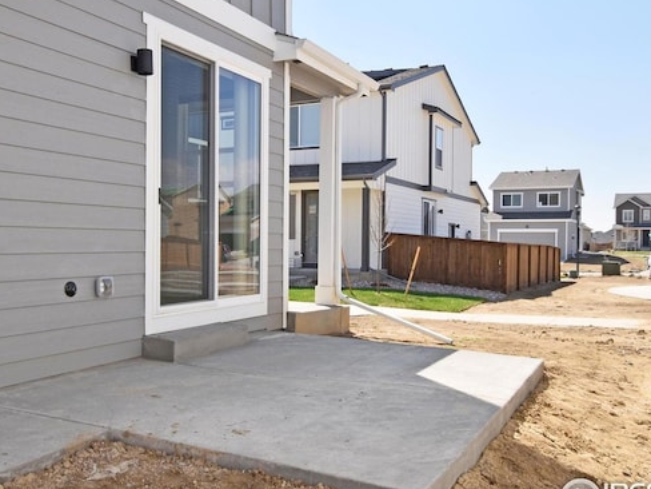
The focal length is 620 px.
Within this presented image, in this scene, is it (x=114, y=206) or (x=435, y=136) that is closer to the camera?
(x=114, y=206)

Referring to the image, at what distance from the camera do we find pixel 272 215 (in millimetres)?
6526

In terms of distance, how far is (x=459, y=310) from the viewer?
12099mm

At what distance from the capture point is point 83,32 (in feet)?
14.0

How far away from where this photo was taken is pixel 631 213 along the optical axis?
67.1 metres

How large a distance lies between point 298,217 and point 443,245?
13.4 ft

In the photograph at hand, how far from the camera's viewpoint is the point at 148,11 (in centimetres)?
485

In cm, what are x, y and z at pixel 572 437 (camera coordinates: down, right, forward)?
(118, 151, 385)

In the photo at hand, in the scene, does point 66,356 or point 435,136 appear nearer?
point 66,356

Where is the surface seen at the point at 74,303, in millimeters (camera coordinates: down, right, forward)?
(405, -1718, 4176)

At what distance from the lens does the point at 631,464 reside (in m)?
3.54

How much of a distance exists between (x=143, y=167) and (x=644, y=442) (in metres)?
3.95

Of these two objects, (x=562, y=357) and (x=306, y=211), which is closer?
(x=562, y=357)

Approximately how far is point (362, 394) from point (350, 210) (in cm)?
1373

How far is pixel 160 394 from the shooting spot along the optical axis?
12.1 feet

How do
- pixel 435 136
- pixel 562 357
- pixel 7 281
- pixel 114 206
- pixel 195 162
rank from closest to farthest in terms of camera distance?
pixel 7 281, pixel 114 206, pixel 195 162, pixel 562 357, pixel 435 136

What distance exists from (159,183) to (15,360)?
1.76m

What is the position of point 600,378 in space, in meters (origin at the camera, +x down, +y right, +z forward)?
(1.22, 2.50, 5.75)

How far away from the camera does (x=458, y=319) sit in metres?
10.3

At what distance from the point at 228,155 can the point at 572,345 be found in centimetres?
471

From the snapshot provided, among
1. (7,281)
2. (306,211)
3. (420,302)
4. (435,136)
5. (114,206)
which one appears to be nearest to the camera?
(7,281)

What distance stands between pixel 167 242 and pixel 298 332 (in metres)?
2.18

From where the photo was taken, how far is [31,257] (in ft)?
12.6
